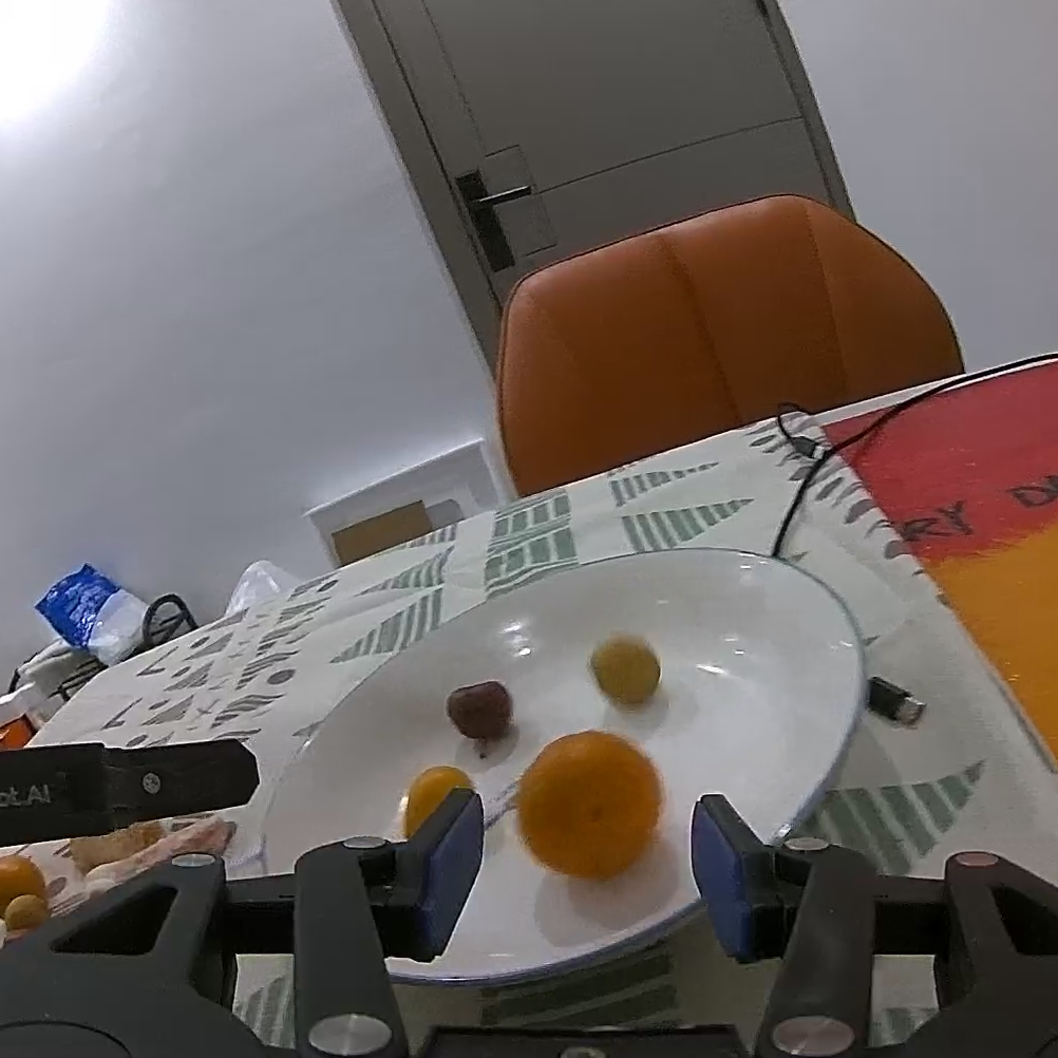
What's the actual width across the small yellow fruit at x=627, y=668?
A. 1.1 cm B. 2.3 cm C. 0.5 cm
B. 2.3 cm
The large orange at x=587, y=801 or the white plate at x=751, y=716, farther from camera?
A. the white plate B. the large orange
A. the white plate
